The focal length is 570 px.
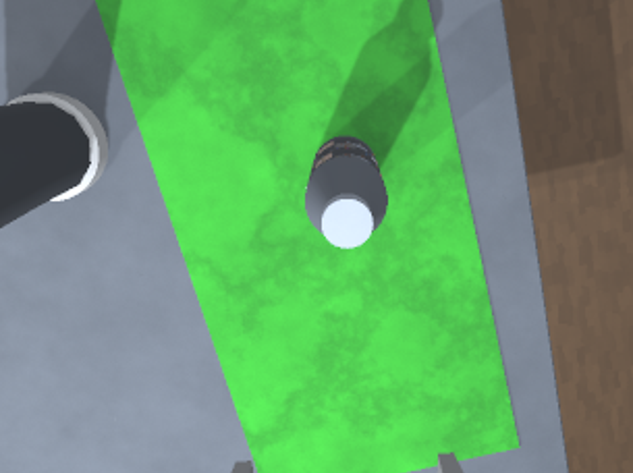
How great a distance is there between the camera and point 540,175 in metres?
1.219

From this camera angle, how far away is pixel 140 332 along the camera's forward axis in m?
0.554

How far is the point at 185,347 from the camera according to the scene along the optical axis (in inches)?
21.93

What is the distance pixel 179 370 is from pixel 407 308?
226mm

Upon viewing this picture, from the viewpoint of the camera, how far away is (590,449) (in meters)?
1.424

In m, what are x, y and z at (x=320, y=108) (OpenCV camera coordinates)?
(0.004, -0.108, 0.480)

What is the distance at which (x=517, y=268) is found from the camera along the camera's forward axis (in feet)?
1.705

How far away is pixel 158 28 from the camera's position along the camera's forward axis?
0.466 meters

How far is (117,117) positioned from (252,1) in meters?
0.151

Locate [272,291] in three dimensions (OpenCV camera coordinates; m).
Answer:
(-0.039, 0.050, 0.533)

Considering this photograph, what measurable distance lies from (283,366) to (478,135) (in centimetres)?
28.0

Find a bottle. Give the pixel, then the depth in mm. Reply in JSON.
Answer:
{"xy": [345, 181], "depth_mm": 355}

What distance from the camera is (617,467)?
1437mm

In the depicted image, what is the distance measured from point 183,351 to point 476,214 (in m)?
0.302

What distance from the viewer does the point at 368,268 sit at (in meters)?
0.523
